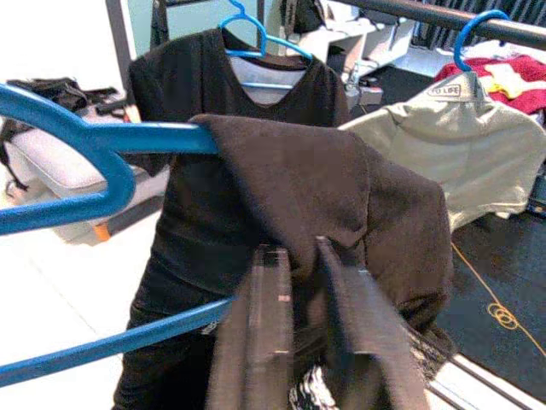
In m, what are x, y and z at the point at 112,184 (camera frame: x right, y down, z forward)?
(-0.053, -0.005, 0.113)

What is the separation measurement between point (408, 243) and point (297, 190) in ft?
0.217

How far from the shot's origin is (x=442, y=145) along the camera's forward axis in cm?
40.4

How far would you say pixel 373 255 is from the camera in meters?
0.144

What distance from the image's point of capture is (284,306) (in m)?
0.074

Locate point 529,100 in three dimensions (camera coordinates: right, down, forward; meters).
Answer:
(0.782, -0.302, 1.050)

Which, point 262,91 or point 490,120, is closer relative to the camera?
point 490,120

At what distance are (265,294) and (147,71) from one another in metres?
0.542

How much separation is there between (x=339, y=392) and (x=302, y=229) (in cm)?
4.8

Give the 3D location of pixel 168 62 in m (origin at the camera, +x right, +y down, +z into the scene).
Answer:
(-0.159, -0.209, 0.527)

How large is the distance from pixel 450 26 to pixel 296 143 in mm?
362

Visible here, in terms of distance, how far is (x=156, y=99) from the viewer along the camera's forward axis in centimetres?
55.0

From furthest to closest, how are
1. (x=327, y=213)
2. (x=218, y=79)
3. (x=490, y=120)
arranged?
1. (x=218, y=79)
2. (x=490, y=120)
3. (x=327, y=213)

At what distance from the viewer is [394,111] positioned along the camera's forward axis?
15.29 inches

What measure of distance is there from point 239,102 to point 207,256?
18.01 inches

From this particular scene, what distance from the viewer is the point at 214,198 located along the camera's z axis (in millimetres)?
128

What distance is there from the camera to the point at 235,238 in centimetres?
13.2

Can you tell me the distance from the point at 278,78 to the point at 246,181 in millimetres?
481

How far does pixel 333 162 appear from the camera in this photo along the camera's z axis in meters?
0.125

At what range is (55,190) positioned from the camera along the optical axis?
1014 millimetres

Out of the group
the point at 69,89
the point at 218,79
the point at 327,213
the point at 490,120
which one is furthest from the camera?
the point at 69,89

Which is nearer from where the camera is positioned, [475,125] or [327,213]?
[327,213]

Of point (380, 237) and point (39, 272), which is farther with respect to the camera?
point (39, 272)
